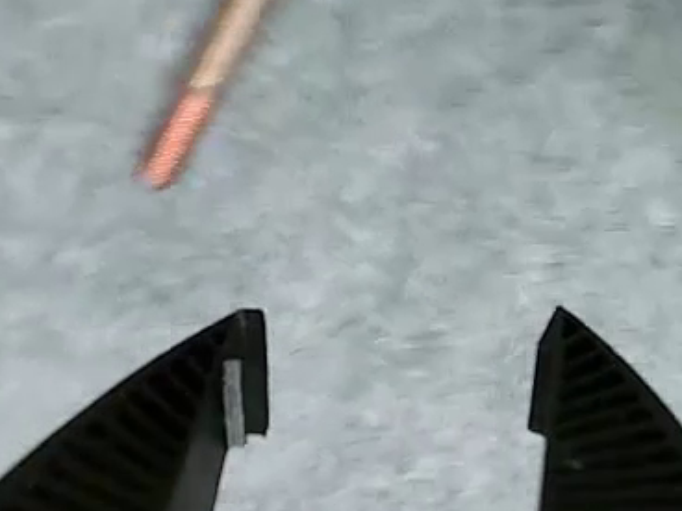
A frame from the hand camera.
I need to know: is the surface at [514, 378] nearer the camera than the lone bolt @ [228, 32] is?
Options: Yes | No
No
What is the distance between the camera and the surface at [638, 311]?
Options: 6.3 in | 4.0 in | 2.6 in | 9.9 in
9.9 in
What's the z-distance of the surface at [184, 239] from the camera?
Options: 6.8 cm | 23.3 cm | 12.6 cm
23.3 cm
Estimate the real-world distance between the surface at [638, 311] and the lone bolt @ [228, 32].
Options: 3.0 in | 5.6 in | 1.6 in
5.6 in
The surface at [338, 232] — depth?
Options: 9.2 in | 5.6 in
9.2 in
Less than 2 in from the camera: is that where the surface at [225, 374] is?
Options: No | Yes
No
